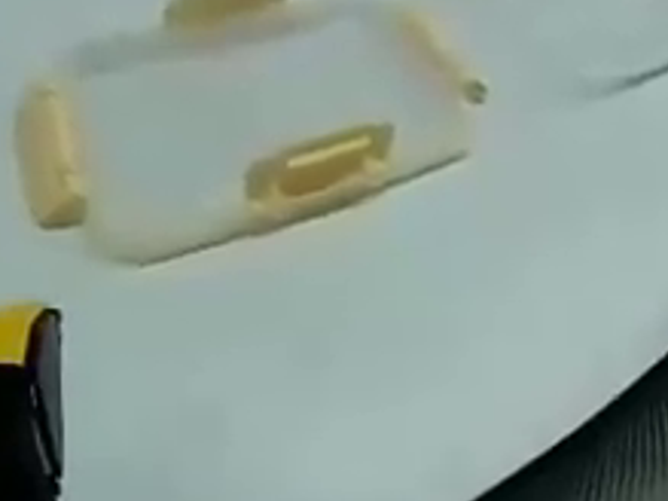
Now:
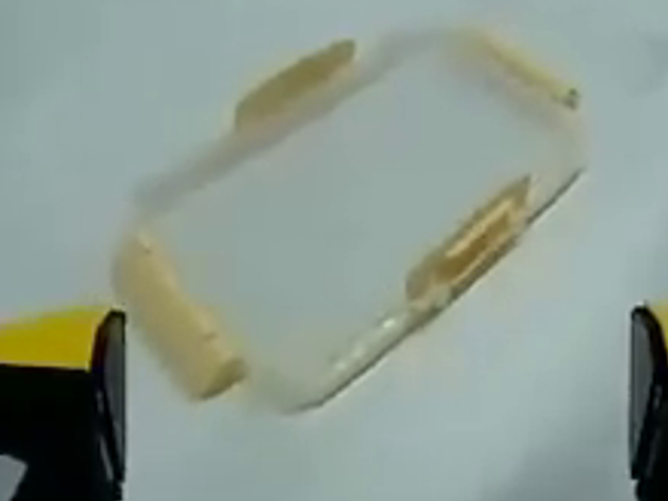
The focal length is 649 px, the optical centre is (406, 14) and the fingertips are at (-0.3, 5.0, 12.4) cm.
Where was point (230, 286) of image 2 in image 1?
[109, 151]
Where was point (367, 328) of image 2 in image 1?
[207, 215]
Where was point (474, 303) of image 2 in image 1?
[318, 230]
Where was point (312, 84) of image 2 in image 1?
[244, 9]
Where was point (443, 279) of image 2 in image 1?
[286, 192]
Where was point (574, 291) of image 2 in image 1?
[411, 251]
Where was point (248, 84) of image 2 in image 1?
out of view
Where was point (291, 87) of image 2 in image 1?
[223, 5]
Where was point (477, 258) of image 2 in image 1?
[326, 188]
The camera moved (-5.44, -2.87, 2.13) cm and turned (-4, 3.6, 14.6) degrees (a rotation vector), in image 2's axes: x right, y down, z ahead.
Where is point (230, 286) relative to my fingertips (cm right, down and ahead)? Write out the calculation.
Match in image 1: (109, 151)
Lens distortion: too large to triangulate
Estimated depth ≈ 20.8 cm
Right of the camera ≈ -6.2 cm
Down from the camera ≈ 9.5 cm
Offset = (right, down, depth) - fingertips = (-6.2, 9.5, 20.8) - (-0.3, 5.0, 12.4) = (-5.9, 4.5, 8.4) cm
Between the fingers? no
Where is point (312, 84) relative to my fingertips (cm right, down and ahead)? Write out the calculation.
Match in image 1: (244, 9)
Lens distortion: small
Corrected for the turn = (244, 9) rotated by (4, -3.6, -14.6) degrees = (198, 11)
Shift in x = 198 - 312 = -114 px
Pixels from centre = 198 - 406 = -208 px
Depth = (focal length * move right - pixels from centre * move ahead) / shift = (649 * (-5.44) - (-208) * 2.13) / (-114) = (-3530.56 - (-443.04)) / (-114) = -3087.52 / (-114) = 27.1 cm
Right of the camera = (x - centre x) * depth / focal length = (312 - 406) * 27.1 / 649 = -3.9 cm
Down from the camera = (y - centre y) * depth / focal length = (84 - 14) * 27.1 / 649 = 2.9 cm
Offset = (right, down, depth) - fingertips = (-3.9, 2.9, 27.1) - (-0.3, 5.0, 12.4) = (-3.6, -2.1, 14.7) cm
Between the fingers? no
